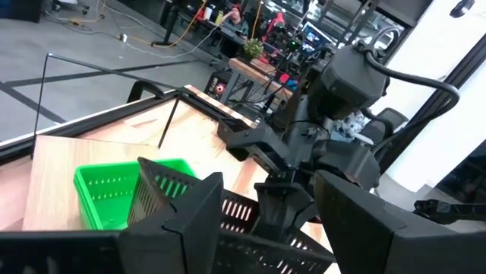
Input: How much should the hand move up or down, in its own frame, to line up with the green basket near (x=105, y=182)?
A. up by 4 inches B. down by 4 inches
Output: B
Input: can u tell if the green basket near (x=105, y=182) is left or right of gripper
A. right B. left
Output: B
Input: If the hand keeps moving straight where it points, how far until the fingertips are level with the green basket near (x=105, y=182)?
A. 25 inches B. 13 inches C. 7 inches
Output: C
